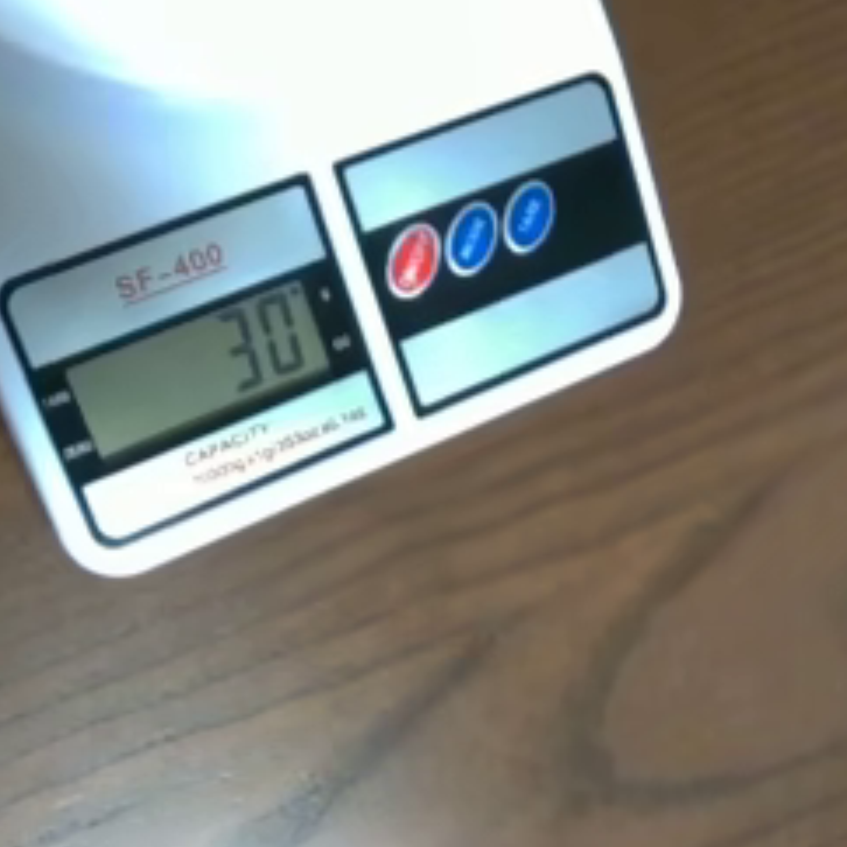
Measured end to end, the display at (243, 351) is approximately 51mm.
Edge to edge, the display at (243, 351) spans 19mm.
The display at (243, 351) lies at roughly 230mm from the camera.
